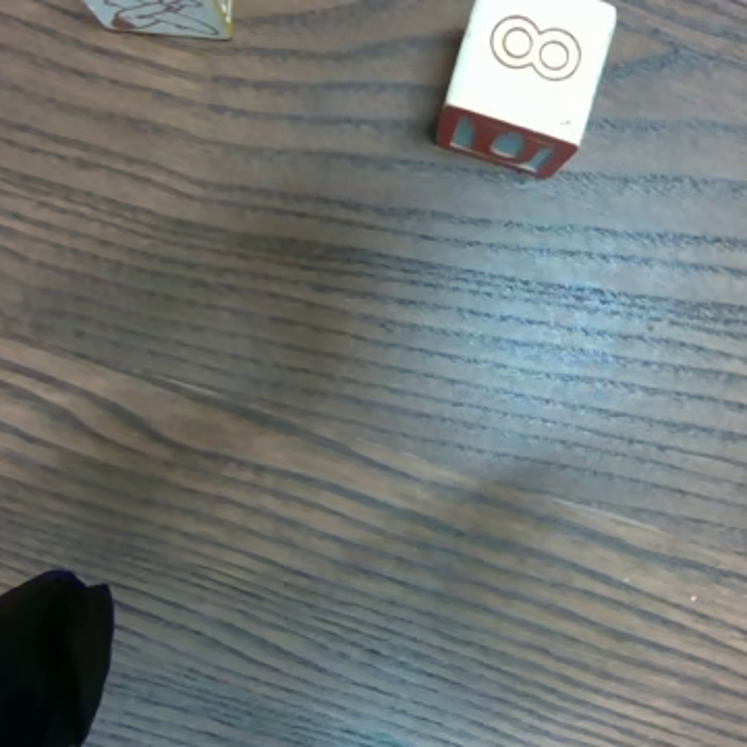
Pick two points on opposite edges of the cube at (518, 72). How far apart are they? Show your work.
Real size ≈ 2.9 cm
Opposite edges: (460, 55), (595, 96)
Size in the image = √((595 − 460)² + (96 − 55)²) = 141 px
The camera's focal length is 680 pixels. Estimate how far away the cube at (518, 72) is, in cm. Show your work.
Distance = focal length × real size ÷ size in the image = 680 × 2.9 ÷ 141 = 14.0 cm
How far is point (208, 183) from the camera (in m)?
0.17
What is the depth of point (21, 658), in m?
0.08
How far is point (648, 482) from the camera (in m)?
0.18
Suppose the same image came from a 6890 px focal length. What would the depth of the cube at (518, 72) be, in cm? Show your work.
Distance = focal length × real size ÷ size in the image = 6890 × 2.9 ÷ 141 = 141.7 cm
